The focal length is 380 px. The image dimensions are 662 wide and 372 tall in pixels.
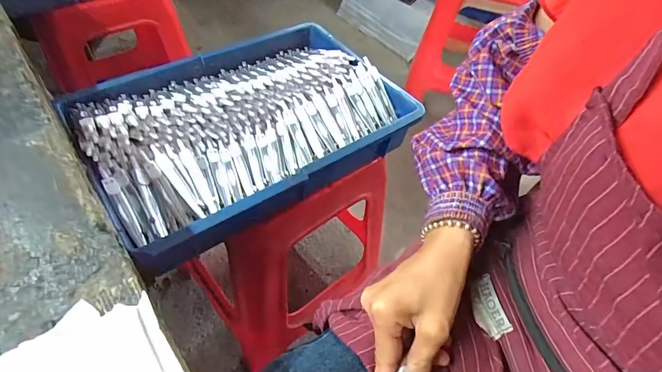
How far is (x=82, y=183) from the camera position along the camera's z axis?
31.0cm

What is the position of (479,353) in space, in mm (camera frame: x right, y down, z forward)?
(121, 136, 312)

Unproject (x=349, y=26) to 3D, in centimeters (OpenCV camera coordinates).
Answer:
(7.5, -63.1, 152.0)

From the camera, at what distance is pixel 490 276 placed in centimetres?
33.2

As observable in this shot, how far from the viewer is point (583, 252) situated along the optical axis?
9.24 inches

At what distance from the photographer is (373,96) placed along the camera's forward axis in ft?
1.865

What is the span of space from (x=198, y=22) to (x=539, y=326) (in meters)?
1.433

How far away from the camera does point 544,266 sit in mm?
300

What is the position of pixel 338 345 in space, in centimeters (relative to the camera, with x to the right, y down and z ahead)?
(0.6, 13.4, 32.3)

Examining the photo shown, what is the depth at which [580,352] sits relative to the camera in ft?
0.876

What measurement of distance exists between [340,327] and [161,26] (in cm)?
81.3

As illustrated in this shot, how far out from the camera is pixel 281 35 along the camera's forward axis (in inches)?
23.56

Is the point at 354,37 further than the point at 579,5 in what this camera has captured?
Yes

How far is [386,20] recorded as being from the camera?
1.533m

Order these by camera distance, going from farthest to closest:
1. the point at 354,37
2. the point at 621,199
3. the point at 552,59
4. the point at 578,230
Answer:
the point at 354,37 > the point at 552,59 > the point at 578,230 > the point at 621,199

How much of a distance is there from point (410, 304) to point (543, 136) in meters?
0.158

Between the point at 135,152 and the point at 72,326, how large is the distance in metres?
0.255

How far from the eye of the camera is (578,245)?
0.785ft

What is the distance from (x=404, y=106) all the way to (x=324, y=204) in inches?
7.34

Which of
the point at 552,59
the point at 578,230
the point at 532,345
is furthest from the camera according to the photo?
the point at 532,345

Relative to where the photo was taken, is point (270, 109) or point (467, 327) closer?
point (467, 327)

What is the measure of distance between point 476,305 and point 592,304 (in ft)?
0.335

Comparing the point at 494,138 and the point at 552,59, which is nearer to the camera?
the point at 552,59
